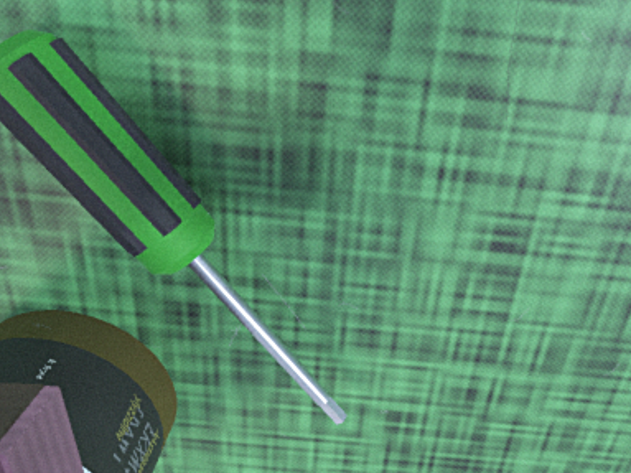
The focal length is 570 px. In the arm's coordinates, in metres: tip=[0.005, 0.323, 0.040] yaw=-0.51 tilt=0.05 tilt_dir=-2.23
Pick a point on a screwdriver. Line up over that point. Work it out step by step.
Screwdriver: at (114, 172)
Where the gripper would land: (374, 210)
Gap right in the image ≈ -0.062 m
Gap up in the image ≈ 0.019 m
Image right, in the arm's axes = (cos(yaw), sin(yaw)) = (cos(-0.51), sin(-0.51)) = (0.873, -0.488)
Image up, in the arm's axes = (-sin(yaw), cos(yaw)) = (0.488, 0.873)
Move = gap right × image right + gap up × image up = -0.062 × (0.873, -0.488) + 0.019 × (0.488, 0.873) = (-0.045, 0.047) m
Goal = tip + move = (0.005, 0.323) + (-0.045, 0.047) = (-0.040, 0.370) m
Distance to move = √((-0.045)² + 0.047²) = 0.065 m
Already lined up (within 0.02 m)? 0.065 ≥ 0.02, so no
